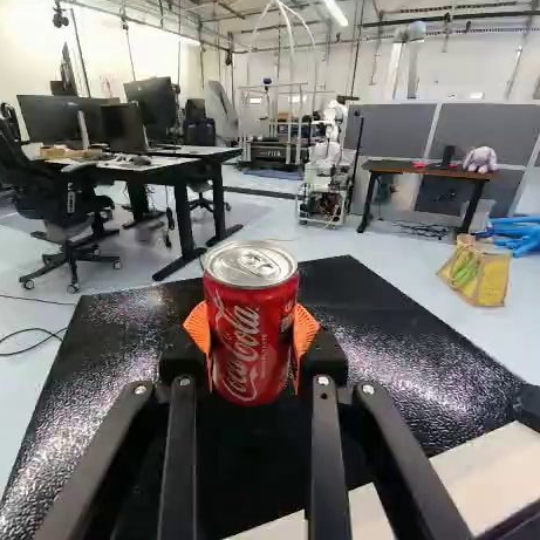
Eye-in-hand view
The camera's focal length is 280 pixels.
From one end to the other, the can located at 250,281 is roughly 11.1 cm.
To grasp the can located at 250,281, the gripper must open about 4.9 cm.
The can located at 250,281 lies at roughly 15.3 cm from the camera.
